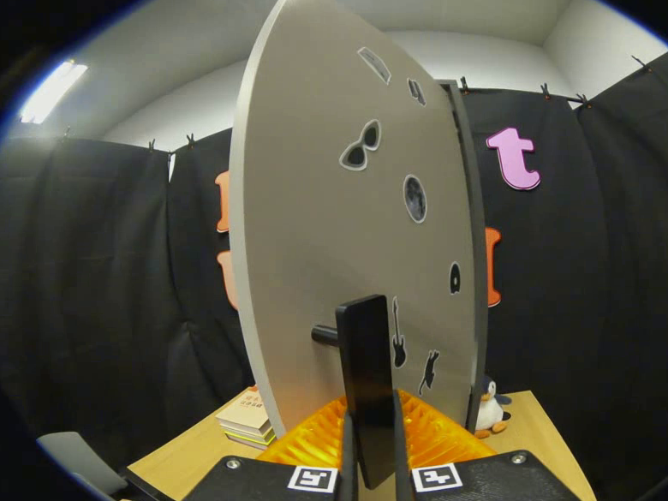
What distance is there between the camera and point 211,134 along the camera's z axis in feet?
3.780

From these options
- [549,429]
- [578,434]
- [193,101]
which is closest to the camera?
[549,429]

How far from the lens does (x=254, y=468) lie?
57mm

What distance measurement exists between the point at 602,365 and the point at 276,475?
3.896 feet

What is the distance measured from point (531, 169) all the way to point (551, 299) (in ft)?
1.737

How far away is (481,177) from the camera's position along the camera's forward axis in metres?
0.840

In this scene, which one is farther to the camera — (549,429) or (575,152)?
(575,152)

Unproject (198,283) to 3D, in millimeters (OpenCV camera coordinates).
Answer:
(-562, 137, 1054)

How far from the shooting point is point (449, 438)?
7.4cm

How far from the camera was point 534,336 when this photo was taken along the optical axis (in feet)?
2.414

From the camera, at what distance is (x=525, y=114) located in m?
0.782

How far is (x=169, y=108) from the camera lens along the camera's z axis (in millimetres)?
1344

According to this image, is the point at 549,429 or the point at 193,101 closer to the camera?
the point at 549,429

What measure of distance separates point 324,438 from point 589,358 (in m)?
1.124

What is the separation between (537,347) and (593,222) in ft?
1.845

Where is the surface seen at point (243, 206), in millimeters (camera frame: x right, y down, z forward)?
(-36, -20, 107)

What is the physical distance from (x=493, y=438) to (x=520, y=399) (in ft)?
0.810

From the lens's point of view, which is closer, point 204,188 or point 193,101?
point 204,188

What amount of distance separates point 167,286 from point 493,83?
1.695 metres

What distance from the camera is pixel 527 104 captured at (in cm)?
78.0

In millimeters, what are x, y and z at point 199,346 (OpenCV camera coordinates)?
(-573, 433, 1011)

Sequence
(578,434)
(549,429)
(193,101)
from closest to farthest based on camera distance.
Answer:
(549,429)
(578,434)
(193,101)

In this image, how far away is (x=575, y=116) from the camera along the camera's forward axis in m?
0.693
